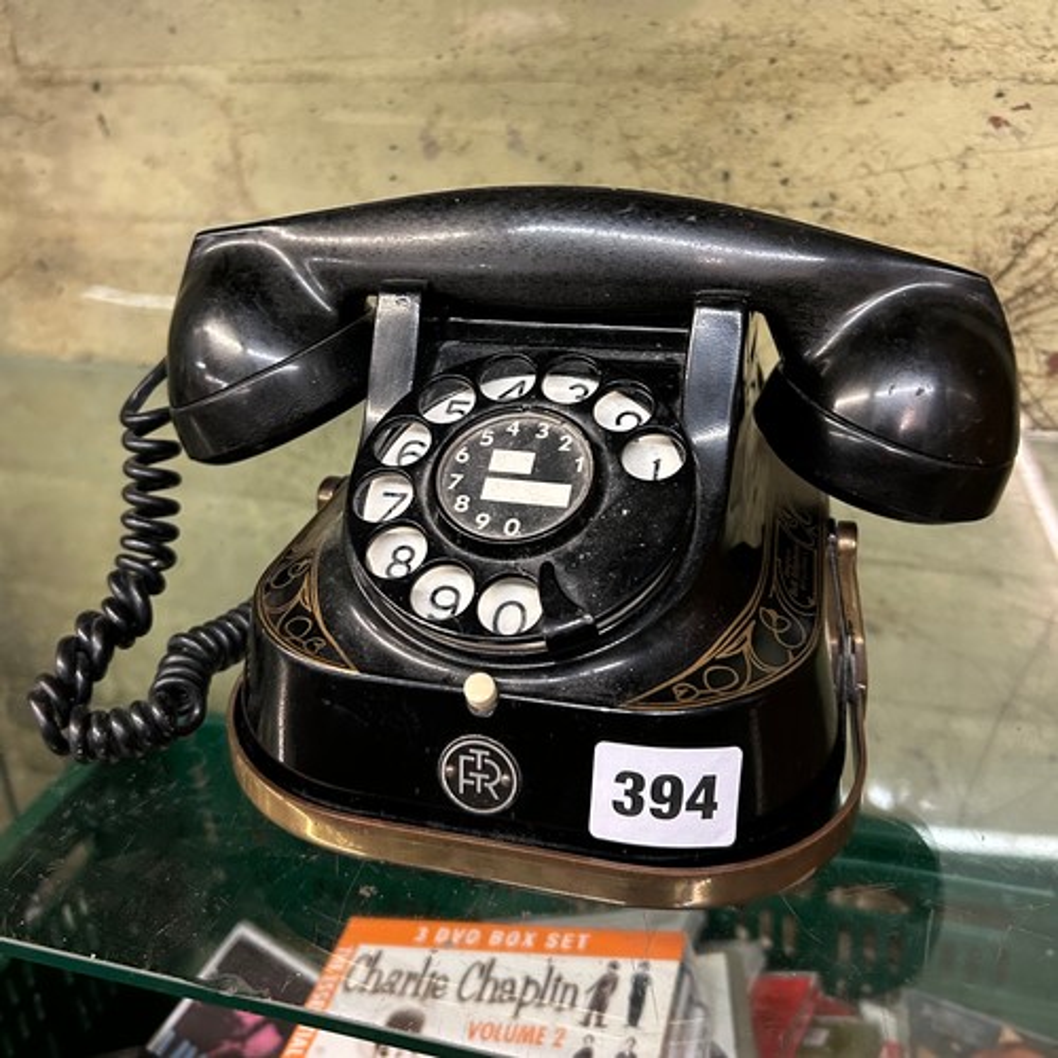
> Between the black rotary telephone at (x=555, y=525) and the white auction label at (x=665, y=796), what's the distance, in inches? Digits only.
3.1
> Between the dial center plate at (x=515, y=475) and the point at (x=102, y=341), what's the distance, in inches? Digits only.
15.5
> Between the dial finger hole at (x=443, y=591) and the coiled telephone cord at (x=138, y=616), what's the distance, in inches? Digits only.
7.0
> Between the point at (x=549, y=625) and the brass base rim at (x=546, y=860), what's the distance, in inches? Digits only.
2.5
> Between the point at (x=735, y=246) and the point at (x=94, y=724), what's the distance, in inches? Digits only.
10.0
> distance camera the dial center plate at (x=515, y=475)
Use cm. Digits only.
54.9
